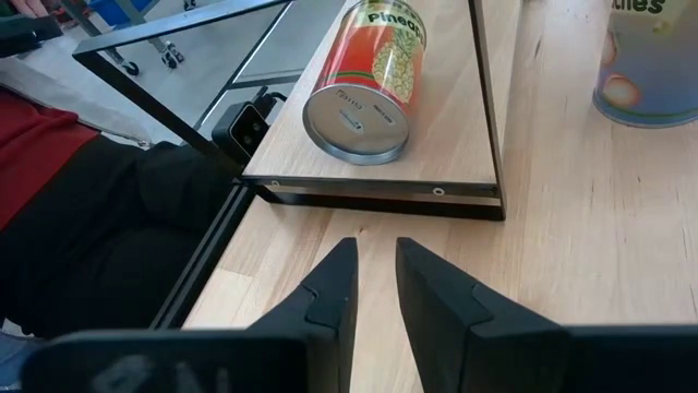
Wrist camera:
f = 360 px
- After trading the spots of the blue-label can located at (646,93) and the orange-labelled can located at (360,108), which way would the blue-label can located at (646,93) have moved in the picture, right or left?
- Left
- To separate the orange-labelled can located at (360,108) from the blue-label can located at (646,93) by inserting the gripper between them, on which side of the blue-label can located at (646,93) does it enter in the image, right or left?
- Left
